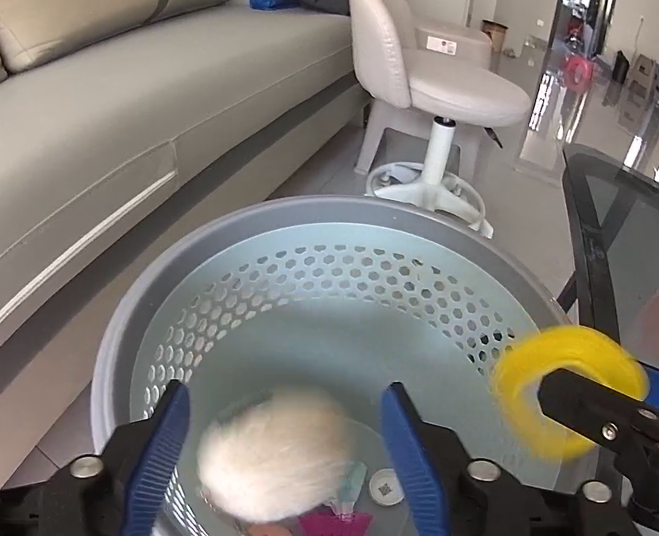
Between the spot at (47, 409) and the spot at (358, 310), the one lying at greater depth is the spot at (47, 409).
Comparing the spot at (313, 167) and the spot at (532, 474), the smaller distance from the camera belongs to the spot at (532, 474).
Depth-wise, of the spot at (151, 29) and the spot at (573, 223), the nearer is the spot at (573, 223).
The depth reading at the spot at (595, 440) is 0.104 m.
